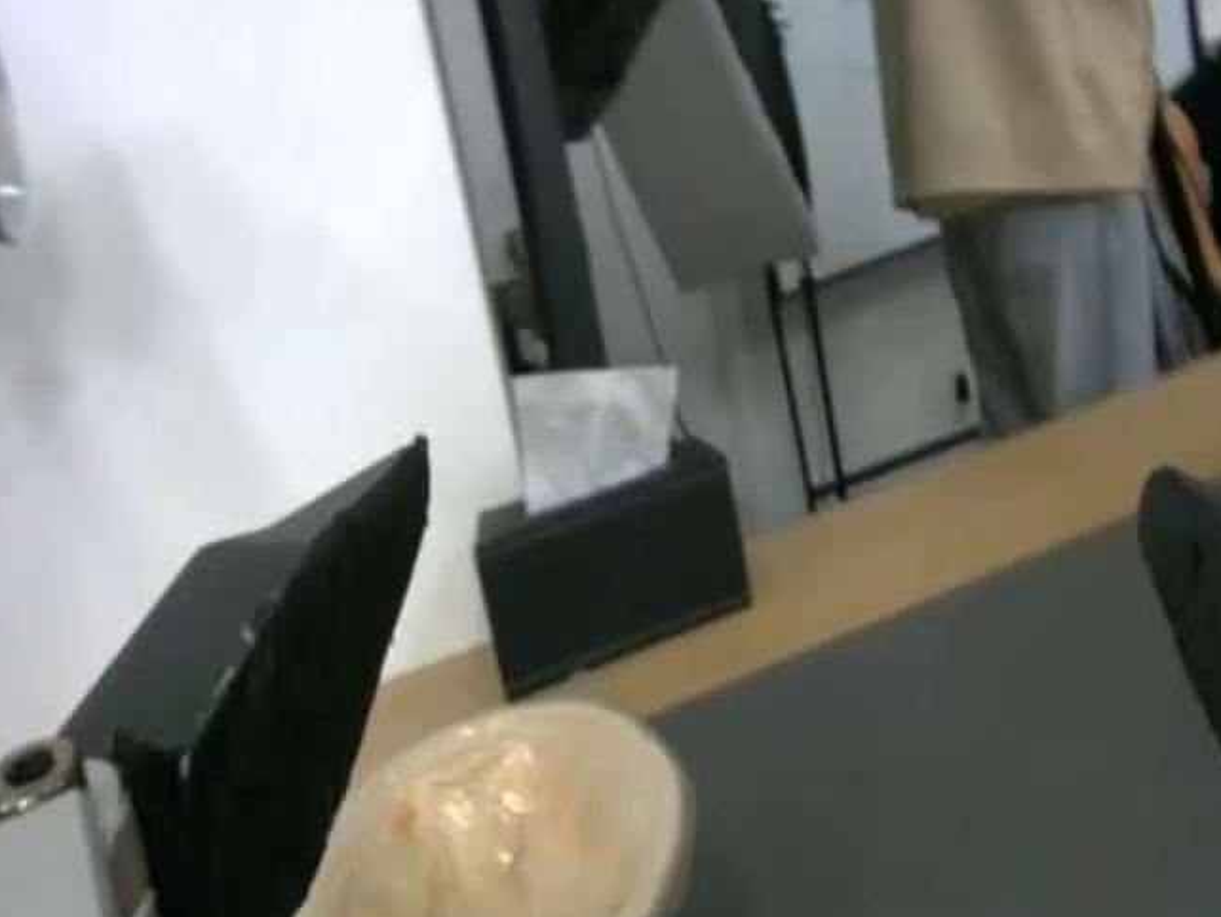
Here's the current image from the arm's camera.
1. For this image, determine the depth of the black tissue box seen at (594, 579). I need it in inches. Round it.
Approx. 27in
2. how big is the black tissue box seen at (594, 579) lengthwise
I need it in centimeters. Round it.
Approx. 19cm
